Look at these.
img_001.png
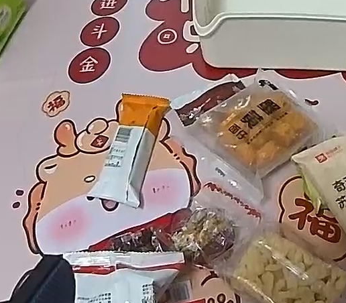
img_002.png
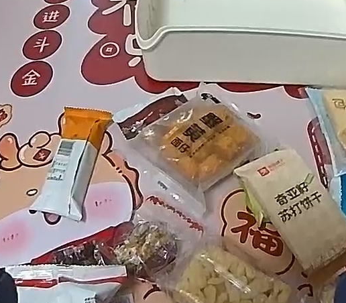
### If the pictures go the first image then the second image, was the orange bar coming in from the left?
no

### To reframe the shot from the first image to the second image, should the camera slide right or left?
right

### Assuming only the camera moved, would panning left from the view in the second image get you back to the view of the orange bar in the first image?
yes

